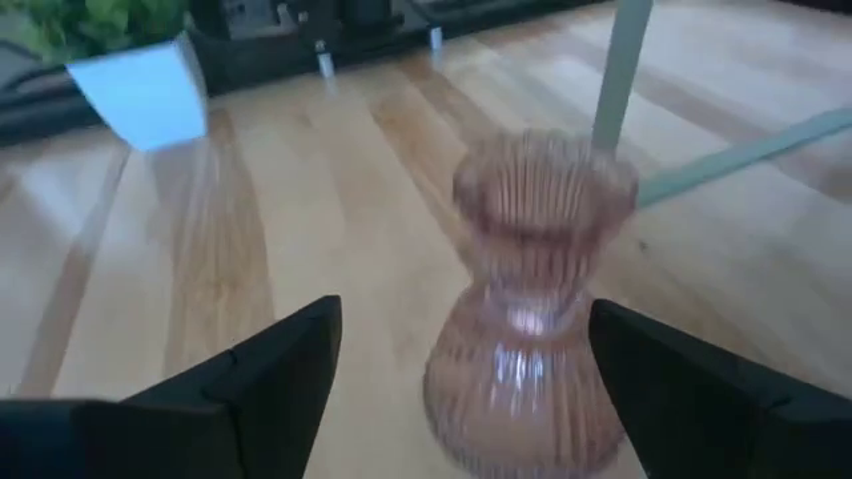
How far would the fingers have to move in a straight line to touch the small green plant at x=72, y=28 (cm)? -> About 29.6 centimetres.
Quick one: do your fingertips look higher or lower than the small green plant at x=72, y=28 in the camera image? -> Lower.
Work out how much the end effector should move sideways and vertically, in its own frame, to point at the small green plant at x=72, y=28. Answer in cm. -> 21.7 centimetres left / 8.4 centimetres up.
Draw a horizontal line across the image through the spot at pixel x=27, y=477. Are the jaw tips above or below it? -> Above.
